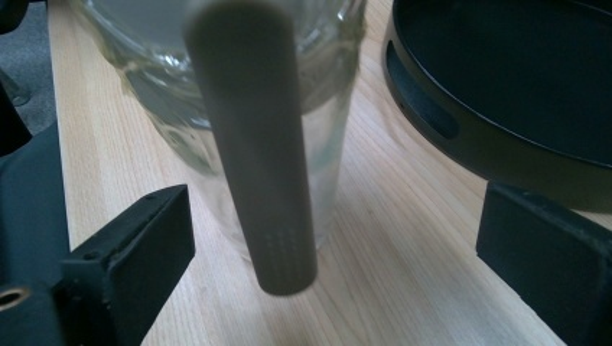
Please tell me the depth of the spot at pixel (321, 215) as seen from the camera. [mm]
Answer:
181
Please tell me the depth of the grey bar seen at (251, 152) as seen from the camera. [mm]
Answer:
55
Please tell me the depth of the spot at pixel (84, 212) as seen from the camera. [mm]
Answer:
183
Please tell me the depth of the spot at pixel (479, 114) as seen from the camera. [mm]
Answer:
168
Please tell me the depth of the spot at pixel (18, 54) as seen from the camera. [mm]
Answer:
1237
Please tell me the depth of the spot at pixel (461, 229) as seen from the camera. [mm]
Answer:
177
